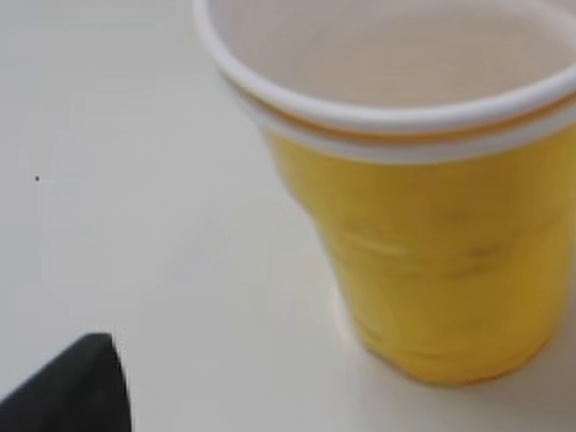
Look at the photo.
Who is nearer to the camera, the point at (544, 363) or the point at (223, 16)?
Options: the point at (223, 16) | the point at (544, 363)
the point at (223, 16)
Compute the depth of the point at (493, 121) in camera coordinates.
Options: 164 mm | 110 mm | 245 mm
110 mm
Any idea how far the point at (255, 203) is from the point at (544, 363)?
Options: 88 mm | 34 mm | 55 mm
88 mm
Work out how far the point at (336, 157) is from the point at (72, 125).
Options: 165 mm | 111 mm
165 mm
